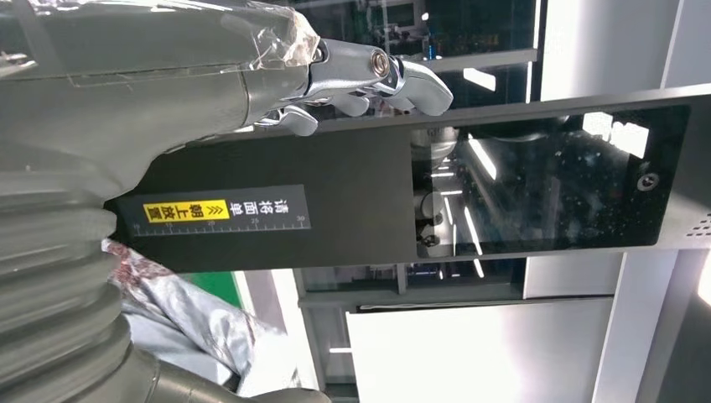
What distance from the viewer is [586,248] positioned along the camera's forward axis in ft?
1.152
